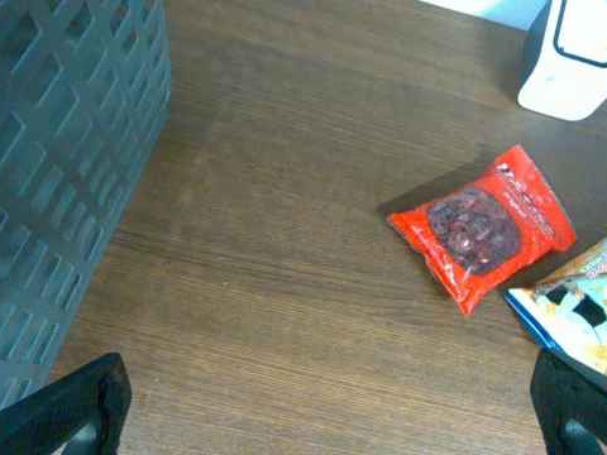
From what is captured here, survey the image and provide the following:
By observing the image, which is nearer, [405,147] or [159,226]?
[159,226]

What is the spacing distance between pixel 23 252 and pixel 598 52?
55.1 centimetres

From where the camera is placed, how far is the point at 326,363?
1.136 feet

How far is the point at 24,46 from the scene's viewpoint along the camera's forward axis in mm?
183

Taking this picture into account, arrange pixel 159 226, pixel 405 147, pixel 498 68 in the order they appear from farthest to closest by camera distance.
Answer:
pixel 498 68, pixel 405 147, pixel 159 226

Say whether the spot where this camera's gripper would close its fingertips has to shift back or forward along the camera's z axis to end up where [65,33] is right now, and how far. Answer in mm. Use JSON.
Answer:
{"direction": "forward", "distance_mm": 115}

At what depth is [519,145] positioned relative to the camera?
419 millimetres

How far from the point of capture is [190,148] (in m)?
0.418

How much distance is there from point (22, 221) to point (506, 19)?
582mm

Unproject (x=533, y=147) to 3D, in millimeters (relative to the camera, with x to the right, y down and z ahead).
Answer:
(265, -93, 453)

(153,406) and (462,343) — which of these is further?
(462,343)

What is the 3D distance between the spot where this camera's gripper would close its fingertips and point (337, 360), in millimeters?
266

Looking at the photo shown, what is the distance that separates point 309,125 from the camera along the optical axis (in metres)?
0.440

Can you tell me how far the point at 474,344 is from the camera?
360 mm

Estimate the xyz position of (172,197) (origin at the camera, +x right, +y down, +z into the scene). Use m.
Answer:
(-0.122, -0.028, 0.395)

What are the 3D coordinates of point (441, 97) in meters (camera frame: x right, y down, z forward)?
(0.163, -0.152, 0.470)

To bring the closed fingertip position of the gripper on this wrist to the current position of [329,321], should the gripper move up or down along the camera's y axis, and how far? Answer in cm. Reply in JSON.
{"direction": "down", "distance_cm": 4.9}

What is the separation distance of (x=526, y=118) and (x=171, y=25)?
428mm

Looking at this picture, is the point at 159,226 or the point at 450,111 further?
the point at 450,111

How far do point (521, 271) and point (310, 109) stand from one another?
0.276 metres

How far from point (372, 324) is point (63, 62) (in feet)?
0.947

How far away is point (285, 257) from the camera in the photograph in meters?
0.380

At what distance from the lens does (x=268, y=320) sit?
1.171 ft

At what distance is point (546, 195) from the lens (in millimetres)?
404

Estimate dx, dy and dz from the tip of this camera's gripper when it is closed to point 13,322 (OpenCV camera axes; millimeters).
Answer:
(-169, 20, 146)

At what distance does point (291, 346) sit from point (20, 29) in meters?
0.273

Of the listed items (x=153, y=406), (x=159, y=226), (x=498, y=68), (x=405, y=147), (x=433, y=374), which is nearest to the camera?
(x=153, y=406)
